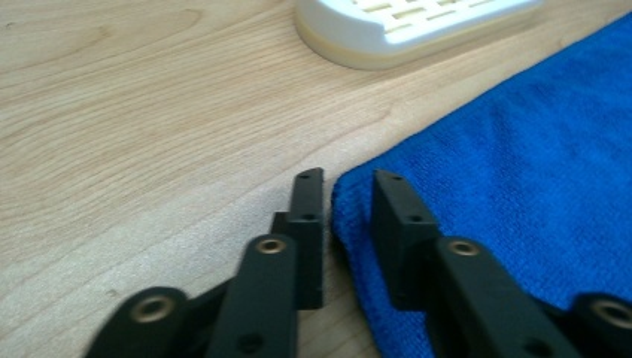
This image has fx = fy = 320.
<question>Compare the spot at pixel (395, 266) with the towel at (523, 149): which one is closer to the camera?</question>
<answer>the spot at pixel (395, 266)</answer>
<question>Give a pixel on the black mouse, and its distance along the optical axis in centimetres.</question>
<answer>I don't see any black mouse in this image.</answer>
